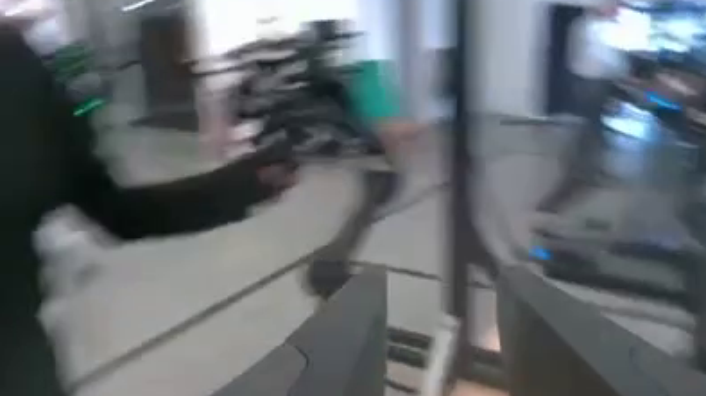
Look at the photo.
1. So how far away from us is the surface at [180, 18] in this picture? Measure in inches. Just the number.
203.5
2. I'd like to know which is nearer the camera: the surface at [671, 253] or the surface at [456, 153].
surface at [456, 153]
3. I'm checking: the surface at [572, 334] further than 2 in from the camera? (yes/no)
Yes.
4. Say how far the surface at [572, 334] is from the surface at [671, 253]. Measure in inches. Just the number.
49.1
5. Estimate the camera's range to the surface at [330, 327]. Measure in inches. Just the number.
3.1
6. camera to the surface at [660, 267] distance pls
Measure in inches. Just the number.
43.5
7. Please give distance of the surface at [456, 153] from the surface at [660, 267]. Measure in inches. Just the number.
23.2
